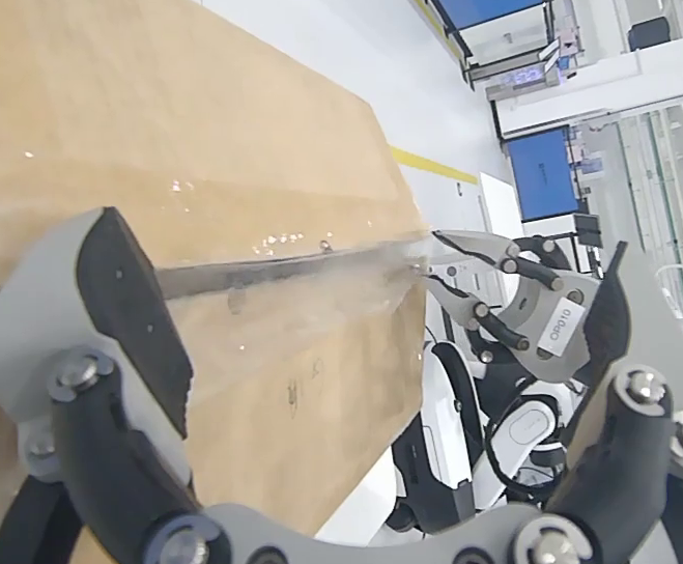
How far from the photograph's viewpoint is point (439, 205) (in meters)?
3.74

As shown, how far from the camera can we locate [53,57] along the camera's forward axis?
0.402 feet

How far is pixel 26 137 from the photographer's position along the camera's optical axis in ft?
0.38

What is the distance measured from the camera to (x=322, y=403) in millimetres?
255

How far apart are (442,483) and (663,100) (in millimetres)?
7047

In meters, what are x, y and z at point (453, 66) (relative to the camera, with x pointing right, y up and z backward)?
(1.232, 2.364, -5.159)

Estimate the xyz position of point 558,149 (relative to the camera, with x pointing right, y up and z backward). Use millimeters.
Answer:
(3332, 2019, -7246)

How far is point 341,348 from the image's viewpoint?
10.67 inches

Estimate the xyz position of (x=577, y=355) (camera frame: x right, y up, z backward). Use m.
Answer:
(0.150, -0.047, -0.313)

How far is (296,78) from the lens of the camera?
274 mm

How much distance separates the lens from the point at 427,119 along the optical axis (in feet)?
12.64

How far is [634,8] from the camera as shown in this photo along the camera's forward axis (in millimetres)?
6458

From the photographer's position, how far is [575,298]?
0.32m

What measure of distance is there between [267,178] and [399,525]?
2.01m
